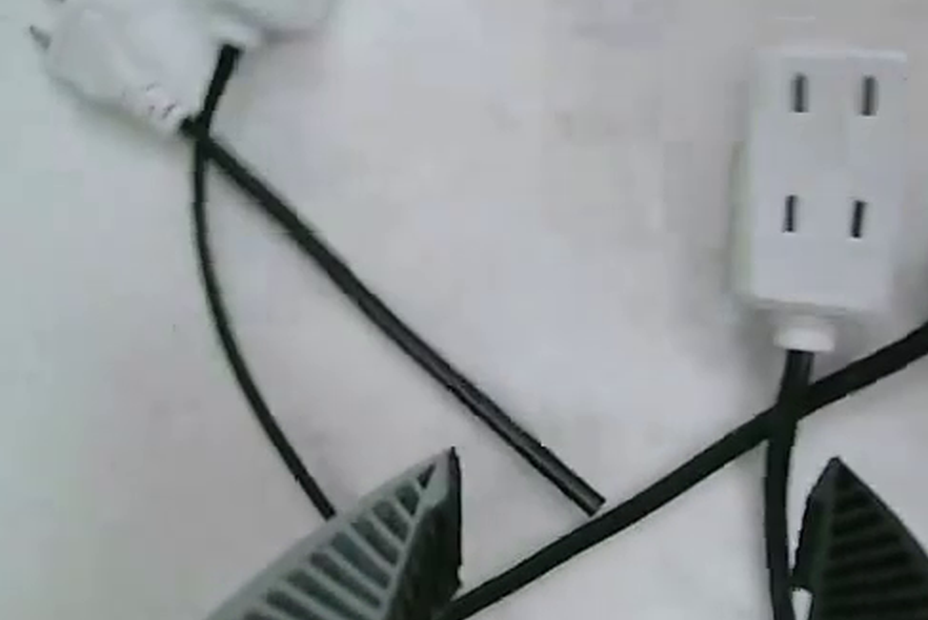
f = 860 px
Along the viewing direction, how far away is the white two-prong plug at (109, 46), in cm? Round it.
19 centimeters.

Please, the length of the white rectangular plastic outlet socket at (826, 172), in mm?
Estimated 48 millimeters.

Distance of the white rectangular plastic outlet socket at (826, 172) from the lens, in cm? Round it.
Depth: 16 centimeters.

